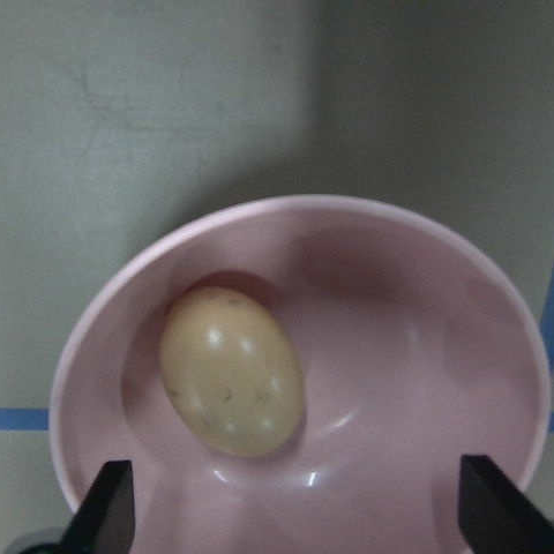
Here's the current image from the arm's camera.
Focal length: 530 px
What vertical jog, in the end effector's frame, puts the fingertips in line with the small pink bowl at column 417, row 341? up by 0.035 m
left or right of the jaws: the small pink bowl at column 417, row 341 right
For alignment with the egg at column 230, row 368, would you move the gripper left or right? left
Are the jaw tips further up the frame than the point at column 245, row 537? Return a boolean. true
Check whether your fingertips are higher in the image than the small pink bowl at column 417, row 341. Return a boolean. false
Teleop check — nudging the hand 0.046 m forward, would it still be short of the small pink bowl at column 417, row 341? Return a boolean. false
